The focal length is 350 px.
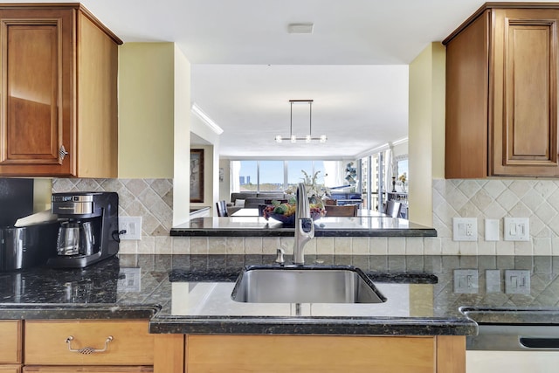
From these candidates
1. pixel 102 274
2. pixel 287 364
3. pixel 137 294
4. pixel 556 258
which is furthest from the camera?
pixel 556 258

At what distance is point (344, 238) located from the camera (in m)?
1.79

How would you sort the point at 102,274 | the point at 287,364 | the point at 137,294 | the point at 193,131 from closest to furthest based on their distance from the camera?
1. the point at 287,364
2. the point at 137,294
3. the point at 102,274
4. the point at 193,131

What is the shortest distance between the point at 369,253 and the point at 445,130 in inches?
29.6

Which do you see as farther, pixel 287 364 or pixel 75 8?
pixel 75 8

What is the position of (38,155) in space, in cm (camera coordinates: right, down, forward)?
(-99, -13, 142)

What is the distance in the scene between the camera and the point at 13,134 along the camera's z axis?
1427 millimetres

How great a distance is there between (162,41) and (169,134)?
1.59 feet

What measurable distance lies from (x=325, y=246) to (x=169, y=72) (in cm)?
122

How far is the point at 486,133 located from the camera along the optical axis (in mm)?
1455

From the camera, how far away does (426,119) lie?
186 centimetres

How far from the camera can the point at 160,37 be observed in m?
1.75

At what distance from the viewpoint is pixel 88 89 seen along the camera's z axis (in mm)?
1533

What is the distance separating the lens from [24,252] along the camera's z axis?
1470 mm

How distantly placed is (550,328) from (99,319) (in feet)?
4.49

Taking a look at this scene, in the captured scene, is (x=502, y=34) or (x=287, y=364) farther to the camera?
(x=502, y=34)

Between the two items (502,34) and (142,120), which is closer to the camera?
(502,34)

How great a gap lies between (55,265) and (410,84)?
6.88 feet

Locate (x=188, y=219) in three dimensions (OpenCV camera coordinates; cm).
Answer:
(-54, 20, 205)

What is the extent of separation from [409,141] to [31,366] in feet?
6.76

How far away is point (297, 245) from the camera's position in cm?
153

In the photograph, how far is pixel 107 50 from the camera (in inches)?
67.3

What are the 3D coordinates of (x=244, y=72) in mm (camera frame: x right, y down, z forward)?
(-335, -1076, 3270)
